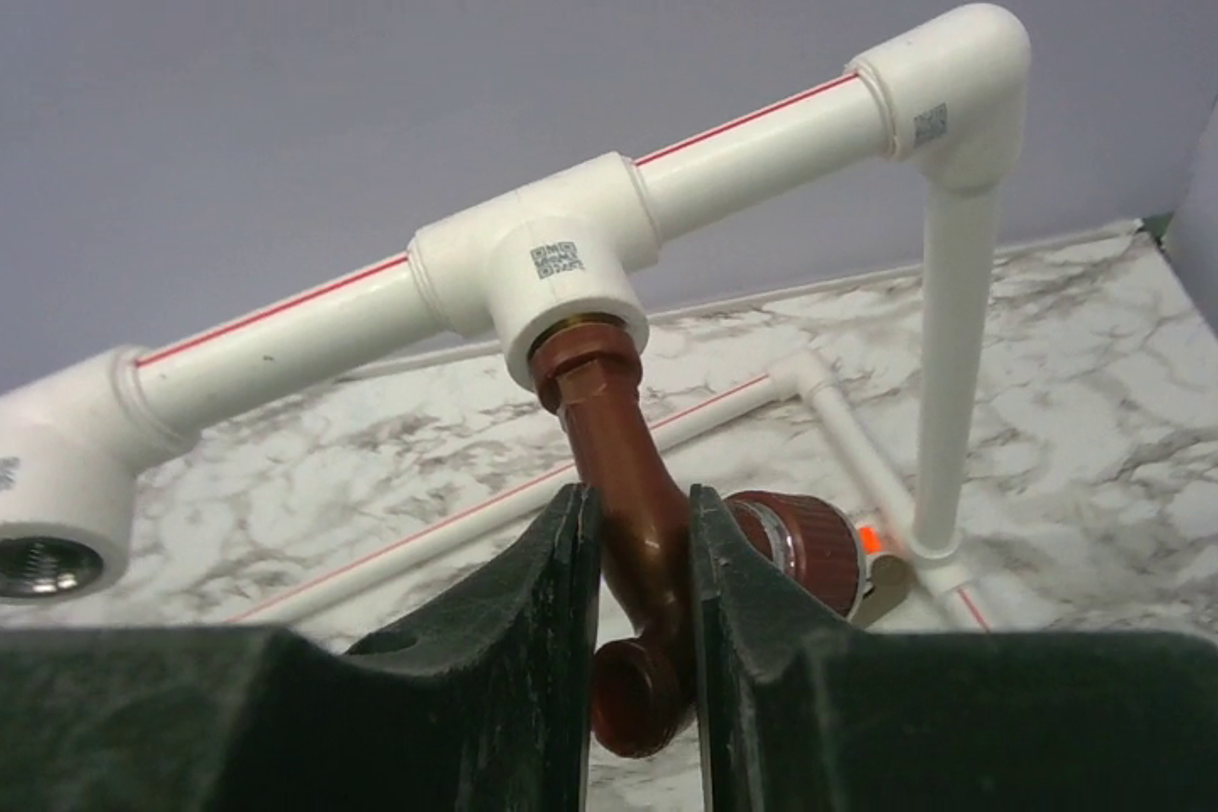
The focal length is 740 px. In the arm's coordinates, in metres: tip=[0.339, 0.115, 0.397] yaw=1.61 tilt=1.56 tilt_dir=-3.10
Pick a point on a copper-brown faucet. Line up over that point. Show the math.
Copper-brown faucet: pixel (584, 354)
Spot straight below the gripper: (646, 504)
Gap right in the picture ≈ -0.013 m
Gap up in the picture ≈ 0.039 m
Picture right, in the arm's axes = (cos(yaw), sin(yaw)) = (cos(1.61), sin(1.61)) = (-0.039, 0.999)
Picture up, in the arm's axes = (-sin(yaw), cos(yaw)) = (-0.999, -0.039)
Move = gap right × picture right + gap up × picture up = -0.013 × (-0.039, 0.999) + 0.039 × (-0.999, -0.039) = (-0.038, -0.015) m
Target = tip + move = (0.339, 0.115) + (-0.038, -0.015) = (0.301, 0.100) m
Distance to move = √((-0.038)² + (-0.015)²) = 0.041 m
Lined up already (within 0.02 m)? 0.041 ≥ 0.02, so no
